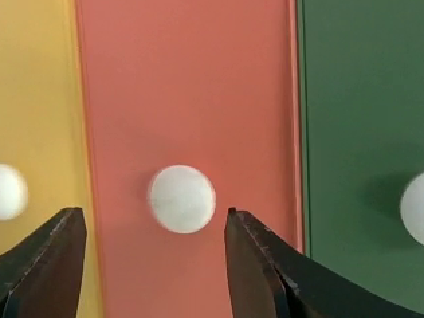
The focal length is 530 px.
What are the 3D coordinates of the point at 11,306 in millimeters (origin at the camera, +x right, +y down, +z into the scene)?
(-31, 23, 79)

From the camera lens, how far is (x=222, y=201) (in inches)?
6.35

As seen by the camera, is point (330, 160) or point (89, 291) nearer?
point (330, 160)

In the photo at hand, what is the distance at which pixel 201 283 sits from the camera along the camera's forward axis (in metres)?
0.169

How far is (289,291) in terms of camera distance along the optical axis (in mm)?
88

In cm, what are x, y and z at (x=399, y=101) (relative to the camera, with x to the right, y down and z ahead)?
(4.7, -1.5, 14.0)

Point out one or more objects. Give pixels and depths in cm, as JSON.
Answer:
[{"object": "red drawer", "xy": [184, 69], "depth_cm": 15.8}]

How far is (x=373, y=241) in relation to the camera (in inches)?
5.88

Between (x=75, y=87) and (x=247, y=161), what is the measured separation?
0.062 m

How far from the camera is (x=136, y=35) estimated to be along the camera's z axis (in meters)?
0.161

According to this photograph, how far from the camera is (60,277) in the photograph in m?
0.115

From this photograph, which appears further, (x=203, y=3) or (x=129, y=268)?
(x=129, y=268)

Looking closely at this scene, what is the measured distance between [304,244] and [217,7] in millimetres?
72

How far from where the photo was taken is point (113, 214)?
0.176m

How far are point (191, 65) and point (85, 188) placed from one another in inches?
2.24

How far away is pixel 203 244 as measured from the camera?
16.6cm

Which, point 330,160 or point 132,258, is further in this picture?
point 132,258

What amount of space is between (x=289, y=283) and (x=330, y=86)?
0.070m
